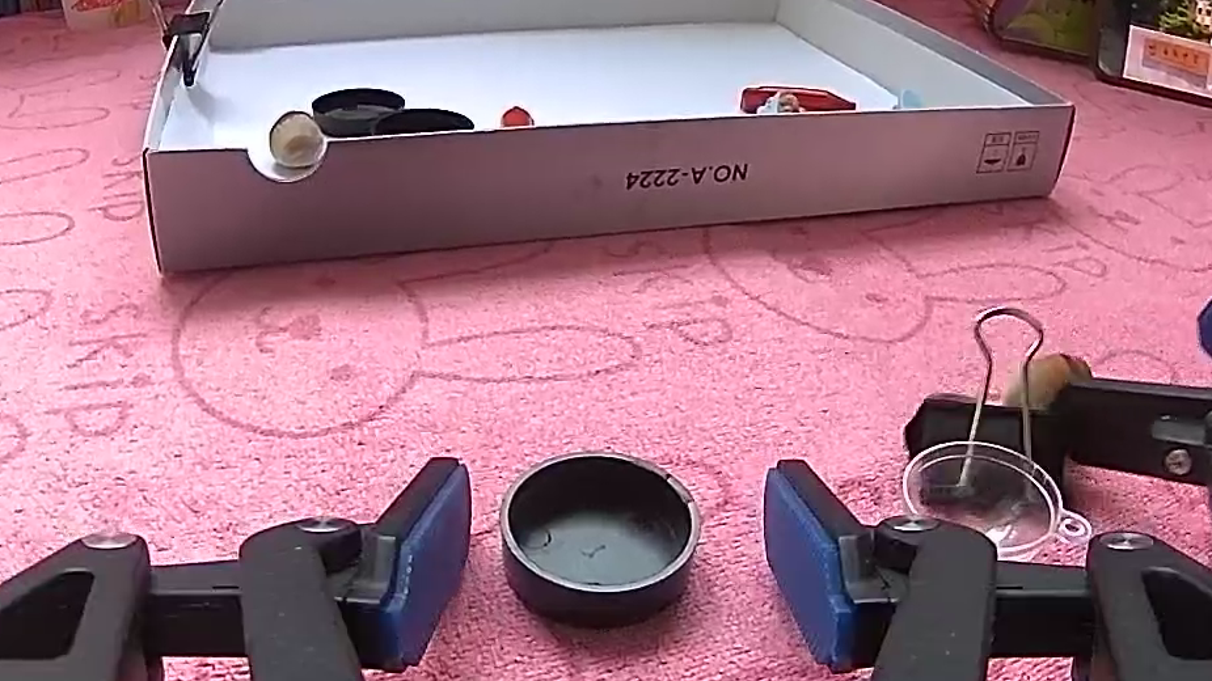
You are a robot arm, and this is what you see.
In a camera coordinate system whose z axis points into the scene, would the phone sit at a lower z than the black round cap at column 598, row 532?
no
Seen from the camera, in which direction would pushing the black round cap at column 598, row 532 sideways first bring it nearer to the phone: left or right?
right
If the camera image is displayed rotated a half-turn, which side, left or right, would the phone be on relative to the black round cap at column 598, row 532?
left
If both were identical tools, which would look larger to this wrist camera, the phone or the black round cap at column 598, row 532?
the black round cap
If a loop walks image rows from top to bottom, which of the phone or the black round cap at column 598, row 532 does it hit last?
the black round cap
